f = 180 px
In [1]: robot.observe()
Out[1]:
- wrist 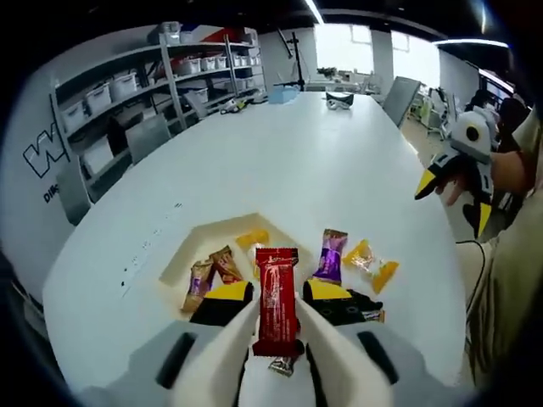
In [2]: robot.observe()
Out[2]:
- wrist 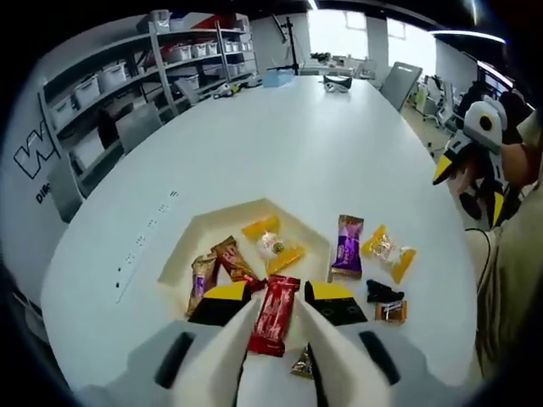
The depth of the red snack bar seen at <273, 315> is 15.2 cm.
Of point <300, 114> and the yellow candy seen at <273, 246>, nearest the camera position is the yellow candy seen at <273, 246>.
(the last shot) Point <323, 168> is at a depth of 33.2 cm.
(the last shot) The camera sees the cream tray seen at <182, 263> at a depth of 21.0 cm.
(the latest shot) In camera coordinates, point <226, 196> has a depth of 31.0 cm.
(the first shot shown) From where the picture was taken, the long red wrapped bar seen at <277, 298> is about 11.4 cm away.
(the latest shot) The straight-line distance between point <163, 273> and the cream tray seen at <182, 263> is 3.3 cm.
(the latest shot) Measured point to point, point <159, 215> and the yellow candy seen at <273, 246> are 24.6 cm apart.
